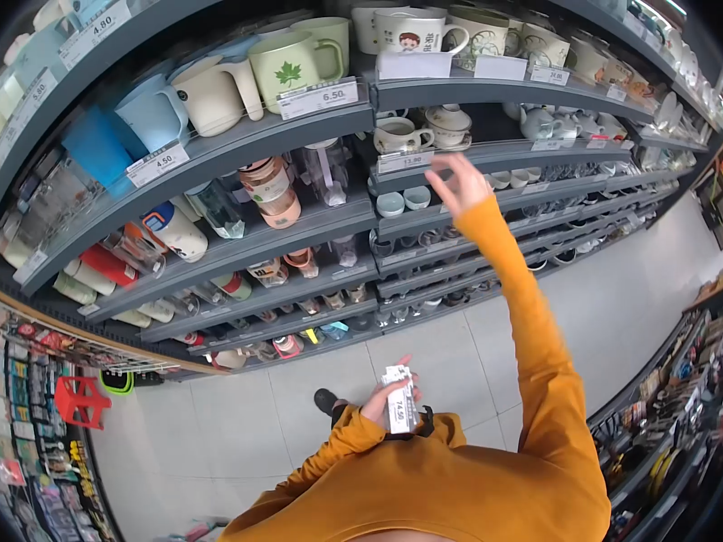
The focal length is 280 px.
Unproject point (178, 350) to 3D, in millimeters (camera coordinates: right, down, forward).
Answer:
(-798, 345, 981)

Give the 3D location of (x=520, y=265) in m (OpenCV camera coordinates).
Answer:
(0.213, -0.009, 0.329)

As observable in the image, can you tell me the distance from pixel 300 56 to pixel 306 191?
0.35m

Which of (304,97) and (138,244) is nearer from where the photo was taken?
(304,97)

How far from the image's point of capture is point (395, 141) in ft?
1.40

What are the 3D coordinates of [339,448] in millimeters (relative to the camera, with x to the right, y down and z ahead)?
(-34, 293, 388)

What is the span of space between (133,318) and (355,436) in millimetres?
791

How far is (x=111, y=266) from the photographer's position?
0.49 metres

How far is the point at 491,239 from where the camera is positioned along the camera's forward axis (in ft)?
1.08

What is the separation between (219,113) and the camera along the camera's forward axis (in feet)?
0.95

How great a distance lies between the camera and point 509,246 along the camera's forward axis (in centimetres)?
32.9

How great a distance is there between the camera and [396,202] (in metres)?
0.62

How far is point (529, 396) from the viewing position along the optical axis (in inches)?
12.35

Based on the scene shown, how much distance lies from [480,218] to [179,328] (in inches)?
37.56

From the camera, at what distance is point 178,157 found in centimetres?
28.6

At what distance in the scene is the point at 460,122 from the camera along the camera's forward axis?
16.70 inches

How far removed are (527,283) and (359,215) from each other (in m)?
0.34

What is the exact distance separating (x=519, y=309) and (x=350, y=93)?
359 mm

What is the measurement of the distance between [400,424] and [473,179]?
0.40m
